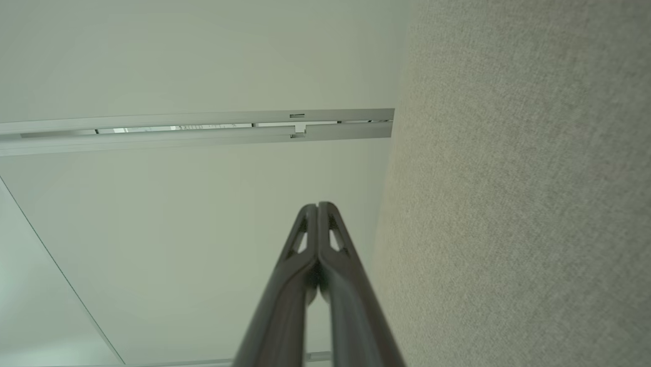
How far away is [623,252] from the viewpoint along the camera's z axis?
0.12 m

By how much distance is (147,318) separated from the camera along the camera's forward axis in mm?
984

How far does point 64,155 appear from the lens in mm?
670

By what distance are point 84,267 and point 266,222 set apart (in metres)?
0.55

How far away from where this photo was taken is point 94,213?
29.80 inches

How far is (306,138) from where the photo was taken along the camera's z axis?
747mm

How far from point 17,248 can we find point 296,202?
773 millimetres

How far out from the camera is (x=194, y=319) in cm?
102.4

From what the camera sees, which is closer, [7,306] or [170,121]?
[170,121]

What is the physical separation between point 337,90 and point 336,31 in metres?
0.12

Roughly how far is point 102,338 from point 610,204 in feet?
4.44

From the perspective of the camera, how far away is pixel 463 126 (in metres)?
0.23

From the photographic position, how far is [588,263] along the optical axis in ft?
0.46

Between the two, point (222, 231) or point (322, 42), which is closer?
point (322, 42)

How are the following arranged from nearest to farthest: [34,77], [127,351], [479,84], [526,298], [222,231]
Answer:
[526,298] → [479,84] → [34,77] → [222,231] → [127,351]

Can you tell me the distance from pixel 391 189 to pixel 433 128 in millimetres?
149

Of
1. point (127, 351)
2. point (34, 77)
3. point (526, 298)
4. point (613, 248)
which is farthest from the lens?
point (127, 351)

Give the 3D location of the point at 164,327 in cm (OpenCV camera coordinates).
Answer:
(-55.5, 49.8, 102.0)

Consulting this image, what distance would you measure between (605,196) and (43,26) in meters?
0.85

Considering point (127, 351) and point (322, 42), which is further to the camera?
point (127, 351)

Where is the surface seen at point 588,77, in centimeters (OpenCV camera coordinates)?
(11.3, -4.5, 13.5)

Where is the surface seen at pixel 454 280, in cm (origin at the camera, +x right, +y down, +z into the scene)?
(10.2, 7.7, 24.8)

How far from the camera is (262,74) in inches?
26.47
